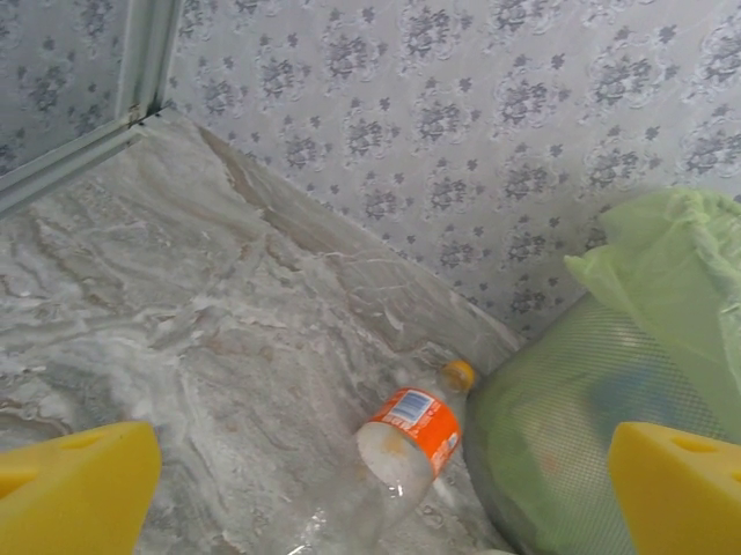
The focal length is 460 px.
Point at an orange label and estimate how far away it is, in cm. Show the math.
Pixel: (412, 411)
Edge pixels: (391, 398), (453, 451)
Size in pixels = √((453 − 391)² + (451 − 398)²) = 82 px
True size ≈ 6.4 cm
Distance from the camera = focal length × true size / size in pixels = 460 × 6.4 / 82 = 35.9 cm
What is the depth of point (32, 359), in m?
0.312
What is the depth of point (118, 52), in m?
0.487
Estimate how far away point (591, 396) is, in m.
0.337
